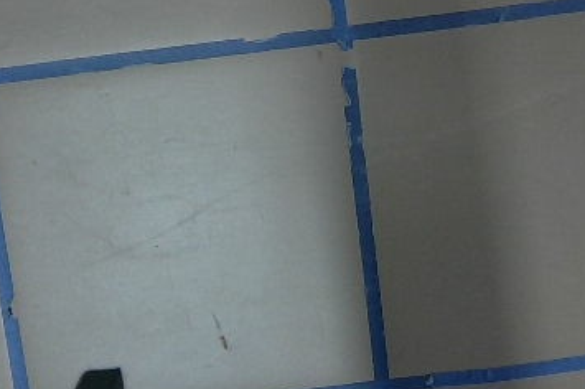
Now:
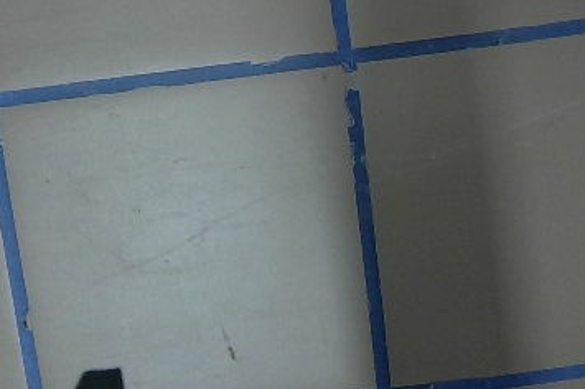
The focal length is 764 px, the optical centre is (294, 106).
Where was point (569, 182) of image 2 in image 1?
[572, 164]
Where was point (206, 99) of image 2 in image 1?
[198, 78]
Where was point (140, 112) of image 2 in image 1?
[130, 91]
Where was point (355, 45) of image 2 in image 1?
[351, 22]
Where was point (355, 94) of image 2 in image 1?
[351, 73]
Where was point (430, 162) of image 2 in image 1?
[429, 143]
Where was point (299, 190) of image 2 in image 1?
[293, 172]
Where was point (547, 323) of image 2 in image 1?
[551, 312]
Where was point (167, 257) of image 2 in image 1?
[157, 242]
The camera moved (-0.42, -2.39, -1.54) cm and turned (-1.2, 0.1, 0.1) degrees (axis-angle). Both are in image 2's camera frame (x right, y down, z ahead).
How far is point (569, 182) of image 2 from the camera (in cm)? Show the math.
Match in image 1: (572, 164)
Lens distortion: small
With the camera's turn undone = (572, 164) rotated by (1.2, -0.1, -0.1) degrees = (570, 147)
Disparity in y = 147 − 182 = -35 px
Pixels from centre = 147 − 106 = 41 px
Depth = (focal length × move down − pixels from centre × move ahead) ÷ disparity = (764 × (-2.39) − 41 × (-1.54)) ÷ (-35) = (-1825.96 − (-63.14)) ÷ (-35) = -1762.82 ÷ (-35) = 50.4 cm
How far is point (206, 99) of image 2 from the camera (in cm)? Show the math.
Match in image 1: (198, 78)
Lens distortion: small
With the camera's turn undone = (198, 78) rotated by (1.2, -0.1, -0.1) degrees = (196, 62)
Disparity in y = 62 − 99 = -37 px
Pixels from centre = 62 − 106 = -44 px
Depth = (focal length × move down − pixels from centre × move ahead) ÷ disparity = (764 × (-2.39) − (-44) × (-1.54)) ÷ (-37) = (-1825.96 − 67.76) ÷ (-37) = -1893.72 ÷ (-37) = 51.2 cm
